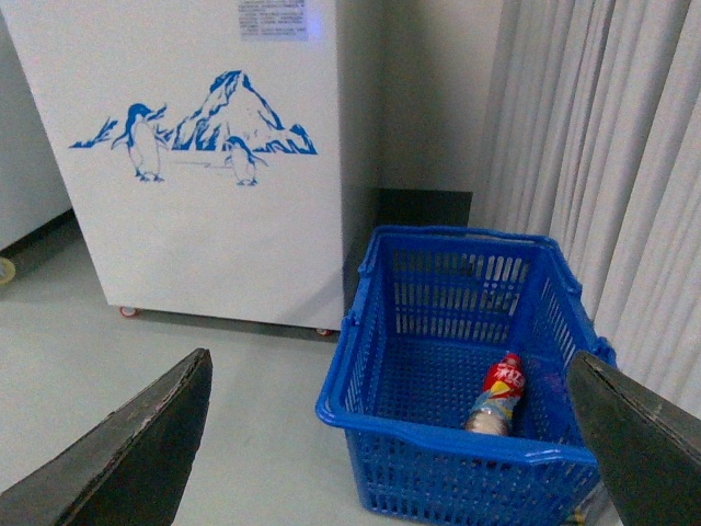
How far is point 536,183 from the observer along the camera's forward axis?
0.83 m

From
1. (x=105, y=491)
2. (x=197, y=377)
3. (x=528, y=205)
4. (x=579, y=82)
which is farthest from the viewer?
(x=528, y=205)

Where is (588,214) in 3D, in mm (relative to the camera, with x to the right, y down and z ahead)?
(336, -76, 612)

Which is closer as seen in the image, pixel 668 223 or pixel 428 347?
pixel 668 223

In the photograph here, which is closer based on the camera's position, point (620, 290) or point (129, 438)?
point (129, 438)

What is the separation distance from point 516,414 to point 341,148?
488mm

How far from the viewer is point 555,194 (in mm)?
765

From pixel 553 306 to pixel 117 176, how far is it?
691 mm

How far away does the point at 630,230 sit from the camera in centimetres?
48.9

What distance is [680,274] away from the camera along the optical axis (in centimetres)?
41.5

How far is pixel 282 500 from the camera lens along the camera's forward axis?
2.078 feet

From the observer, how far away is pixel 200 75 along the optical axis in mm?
610

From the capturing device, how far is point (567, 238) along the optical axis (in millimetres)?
713

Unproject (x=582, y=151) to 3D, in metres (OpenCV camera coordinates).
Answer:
(0.328, -0.166, 0.615)

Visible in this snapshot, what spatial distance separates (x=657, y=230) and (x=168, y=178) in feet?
2.19

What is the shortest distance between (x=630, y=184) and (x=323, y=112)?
1.300ft

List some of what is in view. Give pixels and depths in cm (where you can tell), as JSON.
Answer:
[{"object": "drink", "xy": [498, 392], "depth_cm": 65.8}, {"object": "blue basket", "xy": [461, 438]}]

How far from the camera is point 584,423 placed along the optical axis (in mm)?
94
